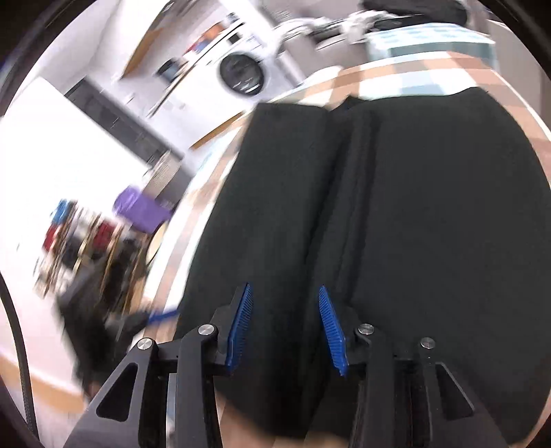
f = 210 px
Estimate the camera's range to the spot at pixel (393, 123). Tell me briefly. Answer: About 6.5 inches from the camera.
need distance the spot at pixel (377, 208) to the spot at pixel (356, 248)
Tell me briefly. Answer: About 1.4 inches apart.
From the camera, how far is the spot at pixel (207, 92)? Tell me briefly. Answer: Around 73.5 inches.
